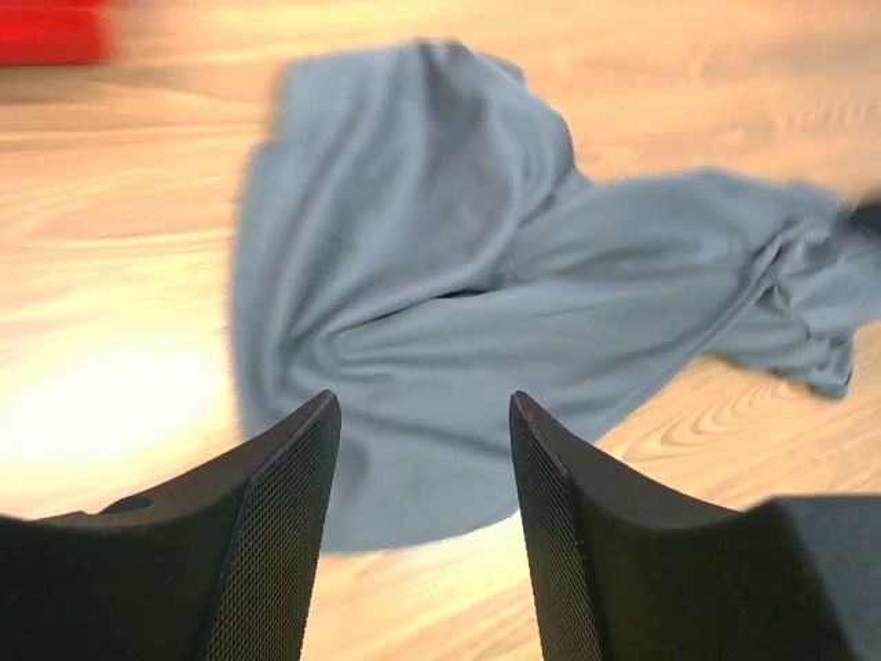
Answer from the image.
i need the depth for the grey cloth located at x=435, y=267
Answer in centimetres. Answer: 32.8 cm
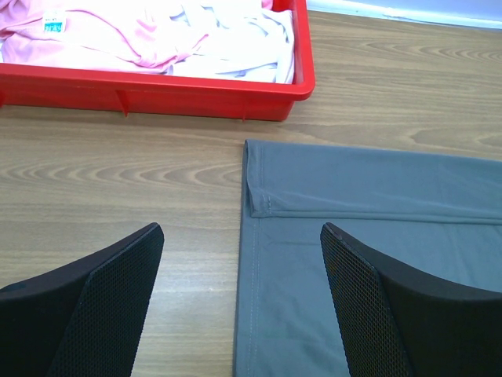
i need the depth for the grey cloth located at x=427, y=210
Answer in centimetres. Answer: 38.3 cm
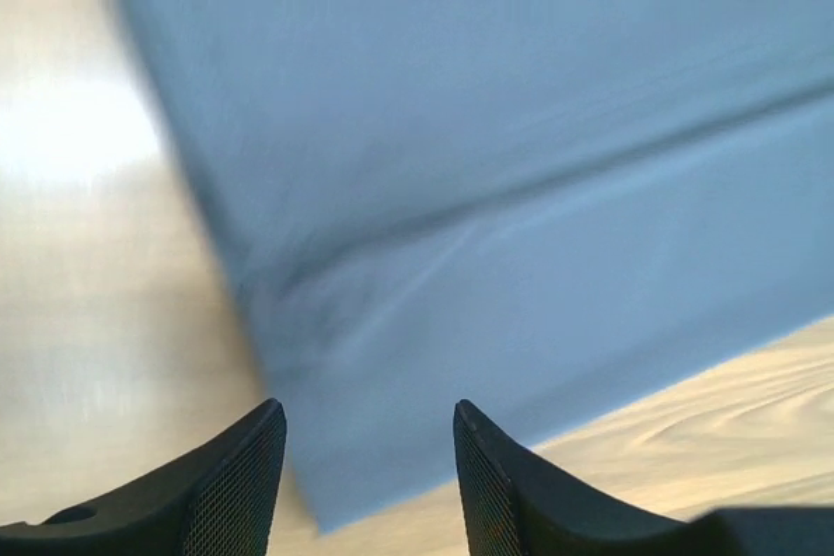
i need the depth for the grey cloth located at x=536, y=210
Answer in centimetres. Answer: 21.8 cm
